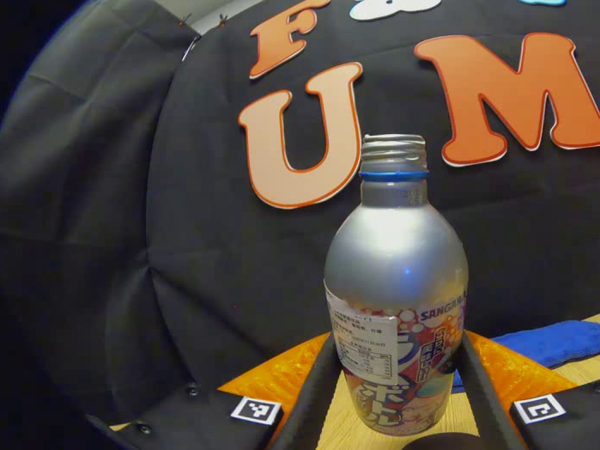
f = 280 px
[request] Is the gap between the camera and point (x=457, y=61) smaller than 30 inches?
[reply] Yes
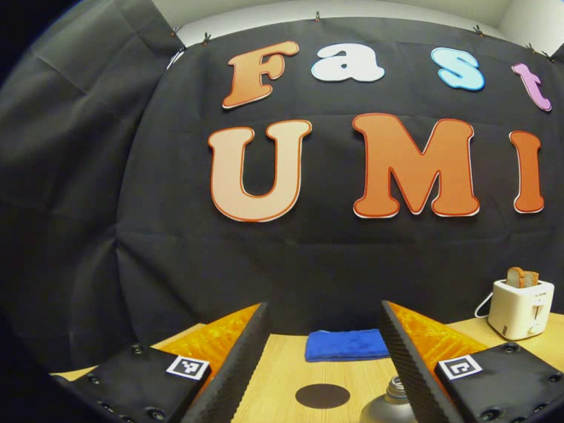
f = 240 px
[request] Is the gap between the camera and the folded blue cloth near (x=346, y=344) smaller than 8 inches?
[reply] No
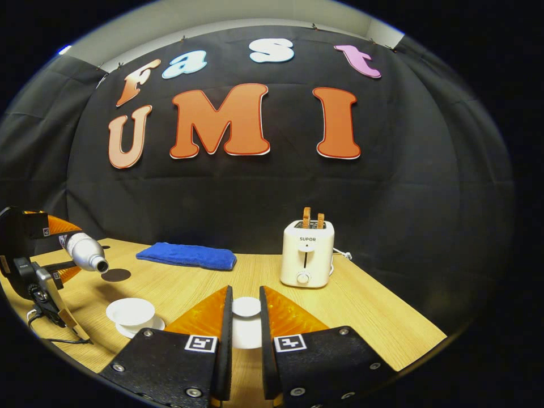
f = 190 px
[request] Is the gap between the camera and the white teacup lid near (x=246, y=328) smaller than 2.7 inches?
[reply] No
